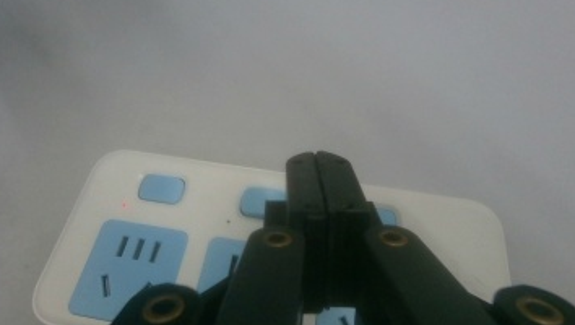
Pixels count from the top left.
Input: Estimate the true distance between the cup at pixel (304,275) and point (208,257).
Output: I can't spot any cup.
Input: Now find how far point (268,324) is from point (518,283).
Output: That's roughly 15.0 cm.
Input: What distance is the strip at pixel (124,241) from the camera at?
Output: About 13.1 cm.
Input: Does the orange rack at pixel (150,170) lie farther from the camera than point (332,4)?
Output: No orange rack in view, so I can't say.
